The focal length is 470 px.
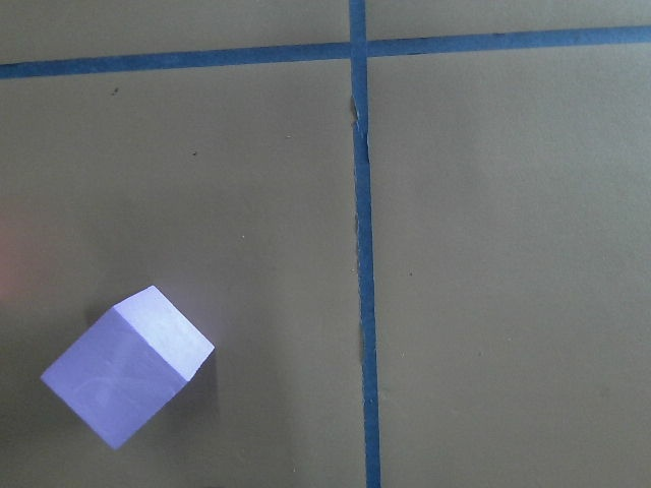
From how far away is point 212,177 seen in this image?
0.311 metres

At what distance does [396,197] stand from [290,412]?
165 mm

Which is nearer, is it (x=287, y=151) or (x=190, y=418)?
(x=287, y=151)

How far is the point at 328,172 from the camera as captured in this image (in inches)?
12.16

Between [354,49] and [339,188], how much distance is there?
89 millimetres

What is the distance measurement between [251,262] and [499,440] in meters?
0.211

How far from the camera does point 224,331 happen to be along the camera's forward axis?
322mm

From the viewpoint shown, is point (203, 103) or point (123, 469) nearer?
point (203, 103)

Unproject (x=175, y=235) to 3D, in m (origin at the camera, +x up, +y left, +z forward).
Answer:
(0.005, 0.101, 0.316)

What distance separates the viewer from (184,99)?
306 mm

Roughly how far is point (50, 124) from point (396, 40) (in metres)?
0.232

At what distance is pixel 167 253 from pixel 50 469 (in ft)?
0.591

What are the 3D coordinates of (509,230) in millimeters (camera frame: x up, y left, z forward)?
(8, -120, 311)

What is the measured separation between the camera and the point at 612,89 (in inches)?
11.80

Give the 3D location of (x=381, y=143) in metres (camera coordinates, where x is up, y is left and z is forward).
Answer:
(0.064, -0.036, 0.306)

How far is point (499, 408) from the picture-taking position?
1.062ft

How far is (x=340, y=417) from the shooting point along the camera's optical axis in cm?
32.7

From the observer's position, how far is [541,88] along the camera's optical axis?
0.301 meters

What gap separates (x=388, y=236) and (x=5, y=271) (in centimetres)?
26.2

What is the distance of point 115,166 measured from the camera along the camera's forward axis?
1.021 feet
